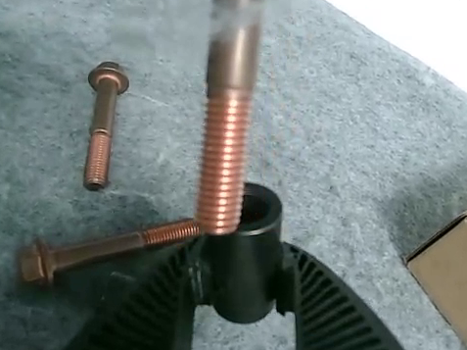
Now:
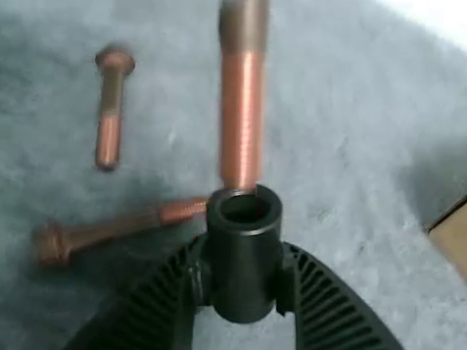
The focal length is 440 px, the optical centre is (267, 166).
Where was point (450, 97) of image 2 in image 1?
[433, 129]
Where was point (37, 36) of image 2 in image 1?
[31, 51]
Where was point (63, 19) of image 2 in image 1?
[58, 34]
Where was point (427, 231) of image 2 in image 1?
[406, 262]
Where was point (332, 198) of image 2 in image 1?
[316, 225]
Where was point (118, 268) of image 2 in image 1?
[102, 289]
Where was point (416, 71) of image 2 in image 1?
[401, 102]
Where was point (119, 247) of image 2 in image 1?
[104, 268]
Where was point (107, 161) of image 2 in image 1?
[96, 179]
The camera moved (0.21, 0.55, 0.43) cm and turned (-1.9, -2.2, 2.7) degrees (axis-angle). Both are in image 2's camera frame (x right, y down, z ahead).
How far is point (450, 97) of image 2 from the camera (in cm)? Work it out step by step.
In image 1: (433, 129)
Lens distortion: small
Without the rotation = (433, 129) rotated by (1.9, 2.2, -2.7) degrees = (451, 105)
Shift in y = 105 − 97 = 8 px, too small to triangulate
Estimated depth ≈ 32.9 cm
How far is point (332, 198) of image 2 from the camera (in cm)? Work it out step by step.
In image 1: (316, 225)
Lens distortion: small
Without the rotation = (316, 225) rotated by (1.9, 2.2, -2.7) degrees = (335, 208)
Shift in y = 208 − 198 = 10 px
Pixels from centre = 208 − 166 = 42 px
Depth = (focal length × move down − pixels from centre × move ahead) / shift = (440 × 0.55 − 42 × 0.43) / 10 = (242 − 18.06) / 10 = 223.94 / 10 = 22.4 cm
